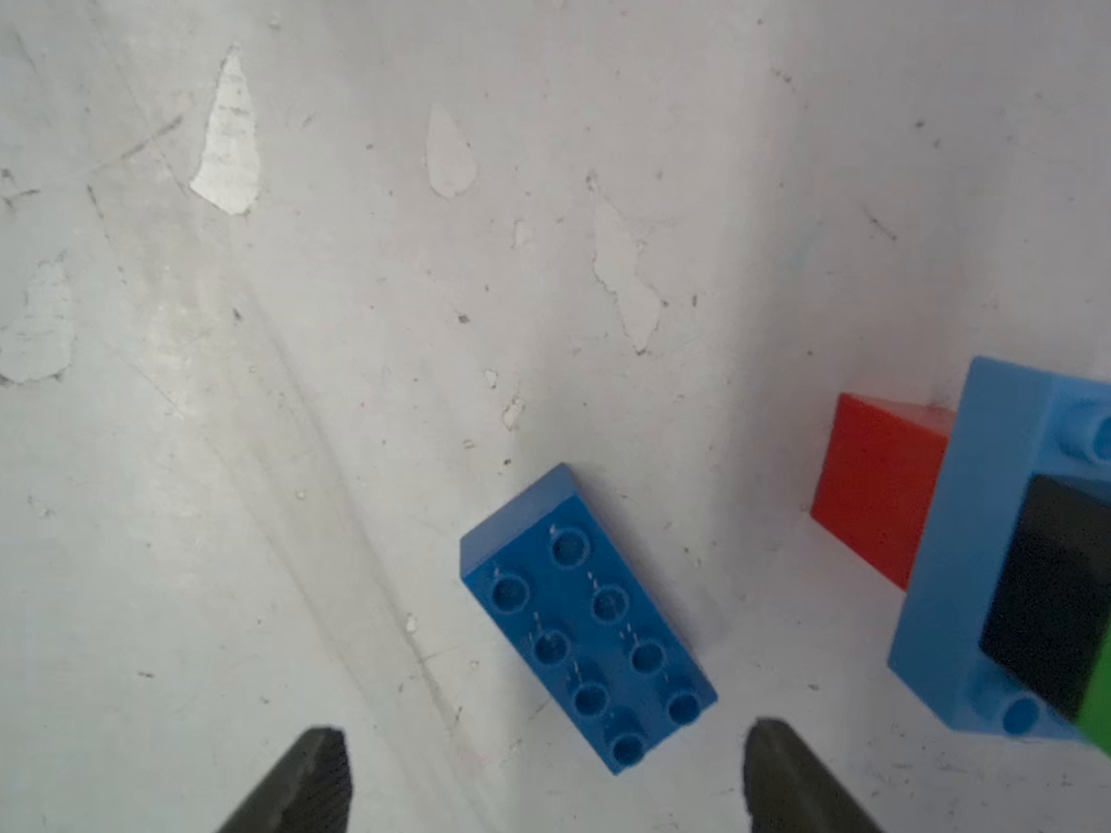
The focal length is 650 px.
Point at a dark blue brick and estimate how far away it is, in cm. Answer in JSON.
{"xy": [588, 618], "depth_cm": 15.1}
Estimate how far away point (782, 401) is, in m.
0.165
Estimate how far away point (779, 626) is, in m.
0.179
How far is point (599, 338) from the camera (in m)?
0.157
